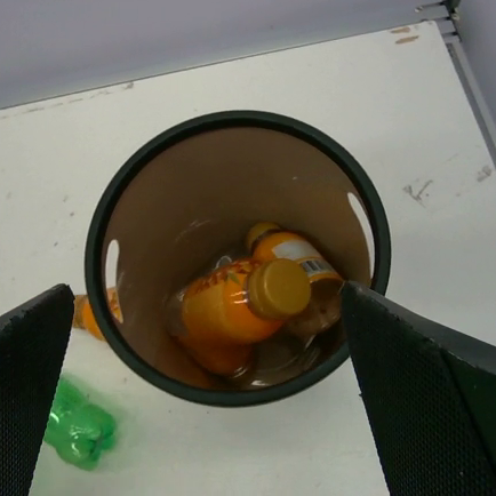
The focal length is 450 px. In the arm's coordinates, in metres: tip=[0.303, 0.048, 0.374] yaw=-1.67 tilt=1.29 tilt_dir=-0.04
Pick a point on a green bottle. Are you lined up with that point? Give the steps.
Green bottle: pixel (81, 430)
Where the gripper would land if it went straight down: (276, 379)
Error right in the picture ≈ -0.191 m
Error up in the picture ≈ -0.050 m
Picture right, in the arm's axes = (cos(yaw), sin(yaw)) = (cos(-1.67), sin(-1.67)) = (-0.099, -0.995)
Picture up, in the arm's axes = (-sin(yaw), cos(yaw)) = (0.995, -0.099)
Move = error right × picture right + error up × picture up = -0.191 × (-0.099, -0.995) + (-0.050) × (0.995, -0.099) = (-0.031, 0.195) m
Target = tip + move = (0.303, 0.048) + (-0.031, 0.195) = (0.272, 0.243) m
Distance to move = √((-0.031)² + 0.195²) = 0.197 m
Lined up (within 0.02 m)? 0.197 ≥ 0.02, so no
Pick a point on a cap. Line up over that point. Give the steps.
Cap: pixel (262, 228)
Where the gripper would land if it went straight down: (276, 379)
Error right in the picture ≈ 0.000 m
Error up in the picture ≈ 0.133 m
Picture right, in the arm's axes = (cos(yaw), sin(yaw)) = (cos(-1.67), sin(-1.67)) = (-0.099, -0.995)
Picture up, in the arm's axes = (-sin(yaw), cos(yaw)) = (0.995, -0.099)
Move = error right × picture right + error up × picture up = 0.000 × (-0.099, -0.995) + 0.133 × (0.995, -0.099) = (0.132, -0.013) m
Target = tip + move = (0.303, 0.048) + (0.132, -0.013) = (0.435, 0.035) m
Distance to move = √(0.132² + (-0.013)²) = 0.133 m
Lined up before moving (within 0.02 m)? 0.133 ≥ 0.02, so no
